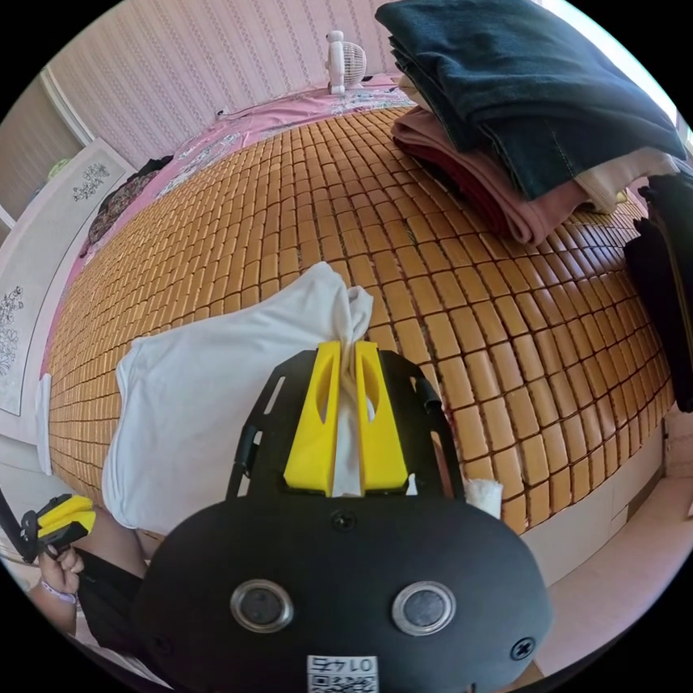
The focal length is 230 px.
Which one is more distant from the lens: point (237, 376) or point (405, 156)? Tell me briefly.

Of point (237, 376) and point (405, 156), the one farther from the camera is point (405, 156).

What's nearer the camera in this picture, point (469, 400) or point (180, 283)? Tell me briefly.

Of point (469, 400) and point (180, 283), nearest the camera position is point (469, 400).

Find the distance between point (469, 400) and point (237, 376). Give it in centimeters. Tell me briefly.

The distance separating point (469, 400) and point (237, 376) is roughly 18.7 cm.

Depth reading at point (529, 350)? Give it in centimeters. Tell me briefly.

Looking through the camera, point (529, 350) is about 14.9 cm away.

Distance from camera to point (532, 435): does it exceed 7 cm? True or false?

true

